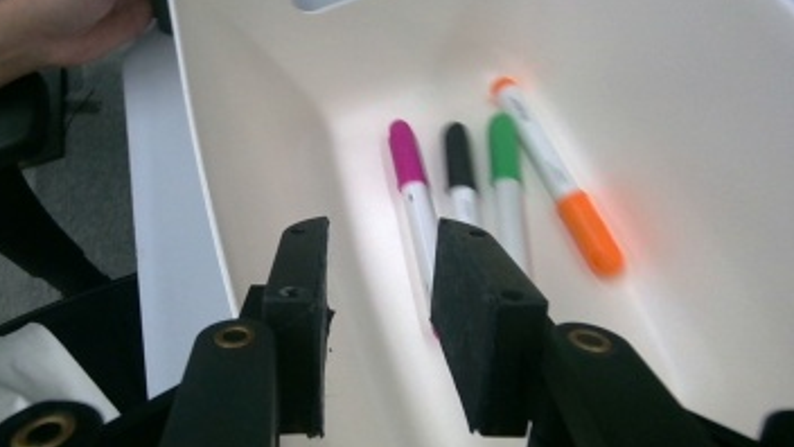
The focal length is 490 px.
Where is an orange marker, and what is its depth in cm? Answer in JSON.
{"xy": [578, 213], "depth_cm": 25.3}
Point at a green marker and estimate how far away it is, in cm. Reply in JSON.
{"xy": [501, 132], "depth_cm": 27.8}
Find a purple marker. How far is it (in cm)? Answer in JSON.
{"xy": [404, 152], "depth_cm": 28.4}
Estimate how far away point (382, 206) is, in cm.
28.5
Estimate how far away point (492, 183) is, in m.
0.269
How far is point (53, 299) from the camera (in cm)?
108.1
